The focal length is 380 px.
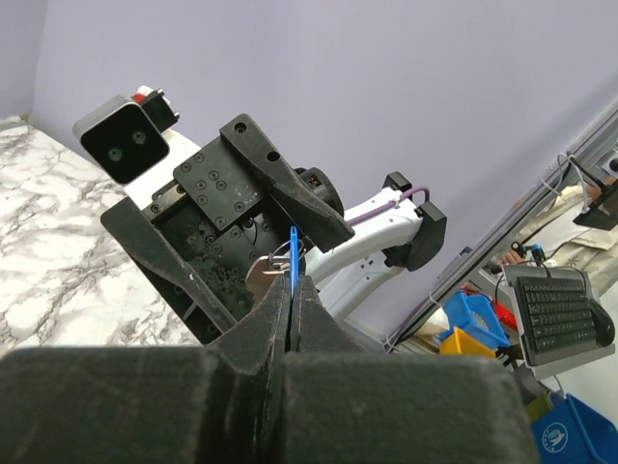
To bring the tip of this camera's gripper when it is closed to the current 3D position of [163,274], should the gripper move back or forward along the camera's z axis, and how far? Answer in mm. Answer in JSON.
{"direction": "forward", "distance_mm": 40}

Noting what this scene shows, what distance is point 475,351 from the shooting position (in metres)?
1.03

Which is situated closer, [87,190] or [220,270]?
[220,270]

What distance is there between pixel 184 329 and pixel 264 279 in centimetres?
50.9

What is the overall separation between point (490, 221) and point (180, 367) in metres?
0.84

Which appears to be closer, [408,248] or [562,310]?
[408,248]

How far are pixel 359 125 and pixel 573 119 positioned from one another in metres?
0.38

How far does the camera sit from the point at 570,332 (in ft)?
2.34

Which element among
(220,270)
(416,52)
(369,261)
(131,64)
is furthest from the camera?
(131,64)

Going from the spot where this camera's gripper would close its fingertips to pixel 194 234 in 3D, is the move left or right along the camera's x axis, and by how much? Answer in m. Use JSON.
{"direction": "left", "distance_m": 0.068}

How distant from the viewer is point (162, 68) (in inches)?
30.96

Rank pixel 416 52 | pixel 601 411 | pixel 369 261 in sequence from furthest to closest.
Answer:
pixel 601 411 → pixel 416 52 → pixel 369 261

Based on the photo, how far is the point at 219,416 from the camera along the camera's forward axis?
4.4cm

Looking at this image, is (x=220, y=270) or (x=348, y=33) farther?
(x=348, y=33)

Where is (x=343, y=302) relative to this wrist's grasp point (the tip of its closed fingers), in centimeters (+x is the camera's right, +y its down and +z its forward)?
(5.5, 8.1, 43.0)

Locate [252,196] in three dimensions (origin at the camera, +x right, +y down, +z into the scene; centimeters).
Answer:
(-3.7, -2.5, 23.7)

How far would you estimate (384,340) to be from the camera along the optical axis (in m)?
0.95

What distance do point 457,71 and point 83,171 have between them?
80.6 cm

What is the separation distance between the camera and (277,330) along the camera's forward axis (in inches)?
3.57

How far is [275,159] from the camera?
224 mm

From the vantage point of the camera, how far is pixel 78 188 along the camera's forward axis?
79.6 cm

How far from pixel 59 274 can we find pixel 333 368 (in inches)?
28.91

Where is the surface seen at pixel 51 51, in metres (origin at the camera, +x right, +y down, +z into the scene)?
(-0.571, -0.406, 0.821)

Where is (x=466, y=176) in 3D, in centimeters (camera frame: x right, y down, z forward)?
(31.0, -12.0, 75.1)

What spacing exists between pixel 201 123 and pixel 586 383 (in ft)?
8.93

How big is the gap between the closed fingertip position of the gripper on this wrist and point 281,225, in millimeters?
104

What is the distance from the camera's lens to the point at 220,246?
0.23 m
